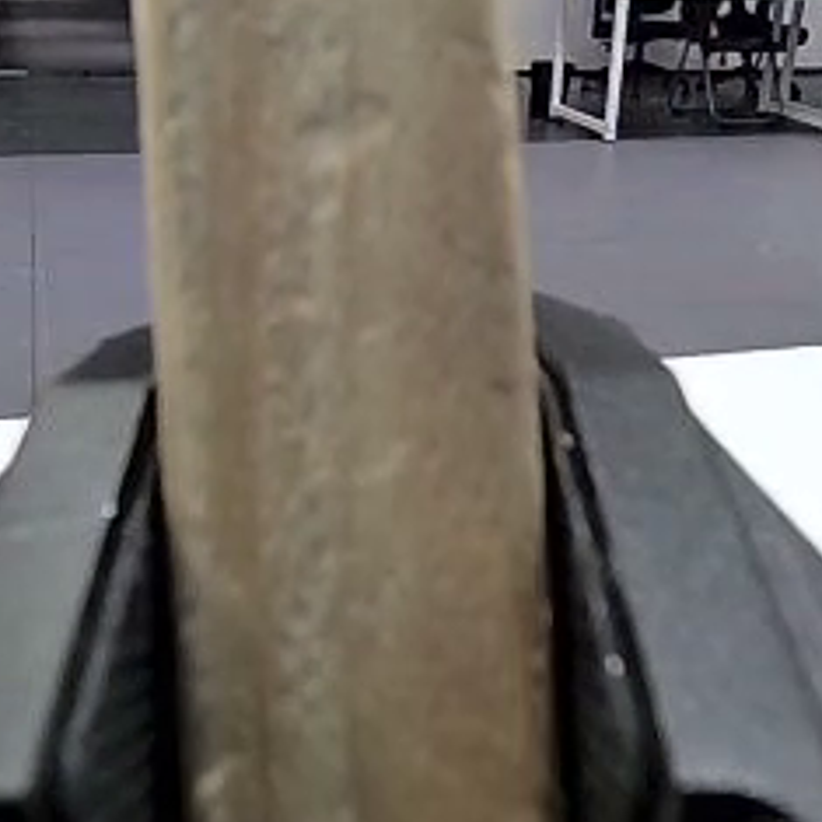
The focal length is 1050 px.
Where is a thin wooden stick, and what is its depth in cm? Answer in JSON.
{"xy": [344, 306], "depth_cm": 6.4}
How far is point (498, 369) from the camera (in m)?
0.07
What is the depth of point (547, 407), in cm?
7.1
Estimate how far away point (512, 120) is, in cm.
6.9
